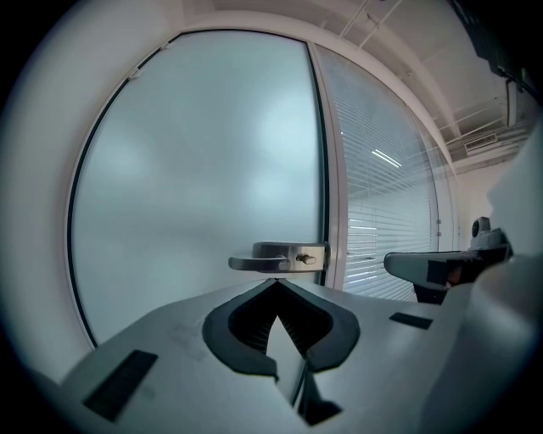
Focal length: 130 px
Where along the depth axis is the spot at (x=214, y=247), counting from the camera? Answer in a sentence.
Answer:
The spot at (x=214, y=247) sits 27.5 centimeters from the camera.
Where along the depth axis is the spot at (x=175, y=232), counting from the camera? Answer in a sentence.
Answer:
The spot at (x=175, y=232) sits 25.6 centimeters from the camera.
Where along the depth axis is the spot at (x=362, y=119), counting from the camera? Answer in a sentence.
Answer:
The spot at (x=362, y=119) sits 41.4 centimeters from the camera.
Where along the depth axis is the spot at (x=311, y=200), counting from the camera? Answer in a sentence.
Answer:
The spot at (x=311, y=200) sits 33.9 centimeters from the camera.
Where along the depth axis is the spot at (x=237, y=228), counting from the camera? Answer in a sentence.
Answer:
The spot at (x=237, y=228) sits 29.0 centimeters from the camera.
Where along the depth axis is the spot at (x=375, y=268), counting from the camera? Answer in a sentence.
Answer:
The spot at (x=375, y=268) sits 35.5 centimeters from the camera.
